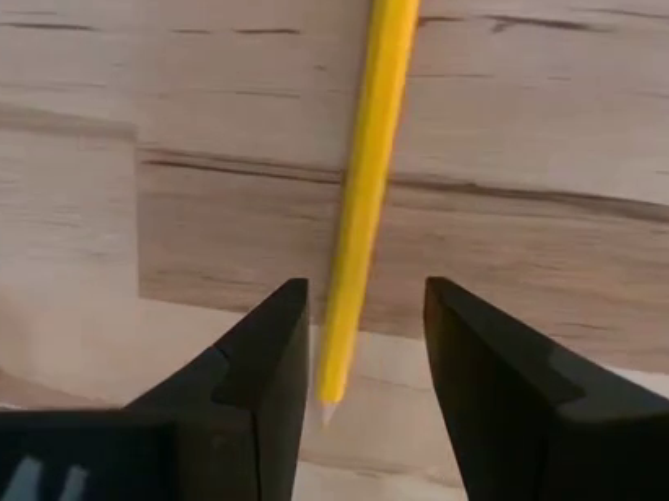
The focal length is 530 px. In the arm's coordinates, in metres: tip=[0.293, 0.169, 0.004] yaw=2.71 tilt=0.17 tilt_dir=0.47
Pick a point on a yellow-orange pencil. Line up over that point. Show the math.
Yellow-orange pencil: pixel (373, 160)
Spot straight below the gripper: (376, 266)
Gap right in the image ≈ -0.001 m
Gap up in the image ≈ 0.027 m
Image right, in the arm's axes = (cos(yaw), sin(yaw)) = (cos(2.71), sin(2.71)) = (-0.908, 0.418)
Image up, in the arm's axes = (-sin(yaw), cos(yaw)) = (-0.418, -0.908)
Move = gap right × image right + gap up × image up = -0.001 × (-0.908, 0.418) + 0.027 × (-0.418, -0.908) = (-0.010, -0.025) m
Target = tip + move = (0.293, 0.169) + (-0.010, -0.025) = (0.283, 0.144) m
Length of the move = √((-0.010)² + (-0.025)²) = 0.027 m
Already lined up (within 0.02 m)? 0.027 ≥ 0.02, so no
